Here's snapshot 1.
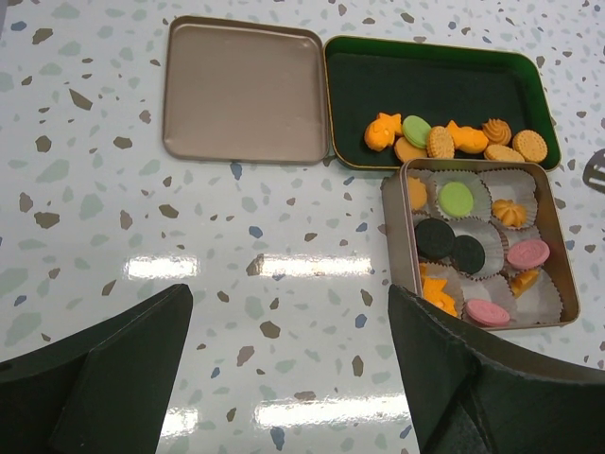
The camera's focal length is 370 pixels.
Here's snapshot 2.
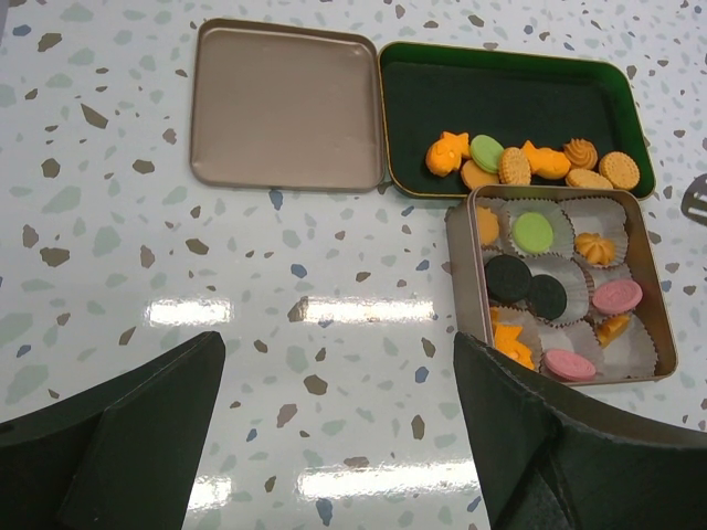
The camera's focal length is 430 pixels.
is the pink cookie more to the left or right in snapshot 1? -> Right.
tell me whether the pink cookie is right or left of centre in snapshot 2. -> Right.
